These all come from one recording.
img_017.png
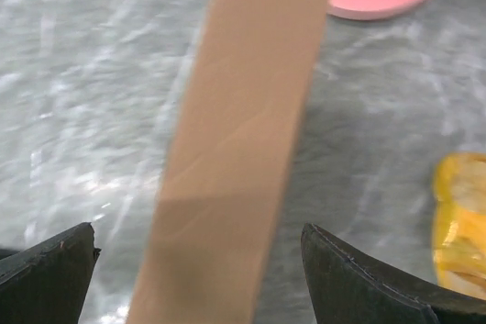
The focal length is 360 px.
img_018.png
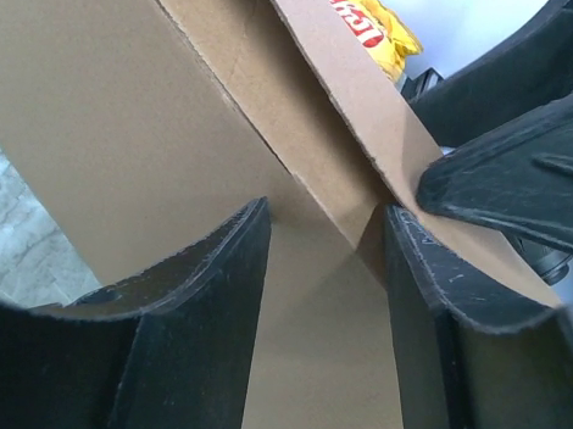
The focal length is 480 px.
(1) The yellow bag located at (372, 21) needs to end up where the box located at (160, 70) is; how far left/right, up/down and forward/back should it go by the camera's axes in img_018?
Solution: 0.081 m to the left, 0.112 m down, 0.349 m back
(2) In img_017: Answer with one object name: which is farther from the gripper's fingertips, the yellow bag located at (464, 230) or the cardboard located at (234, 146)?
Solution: The yellow bag
